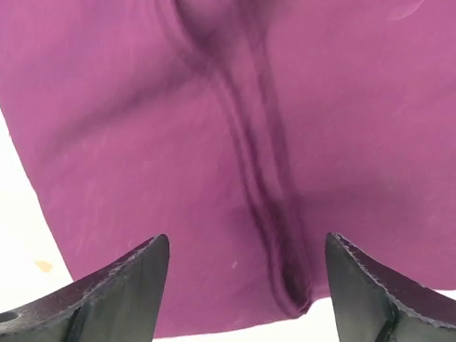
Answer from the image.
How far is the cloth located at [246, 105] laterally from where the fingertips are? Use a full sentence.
With respect to the gripper tips, the lateral displacement of the cloth located at [246, 105] is 0.2 cm to the left.
